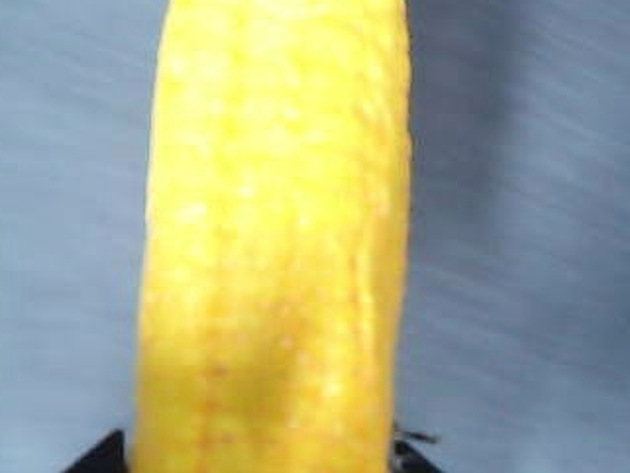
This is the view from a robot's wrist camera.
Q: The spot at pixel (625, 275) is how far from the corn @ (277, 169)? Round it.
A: 9 cm
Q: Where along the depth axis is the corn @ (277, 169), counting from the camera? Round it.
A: 10 cm
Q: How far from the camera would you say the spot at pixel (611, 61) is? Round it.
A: 16 cm
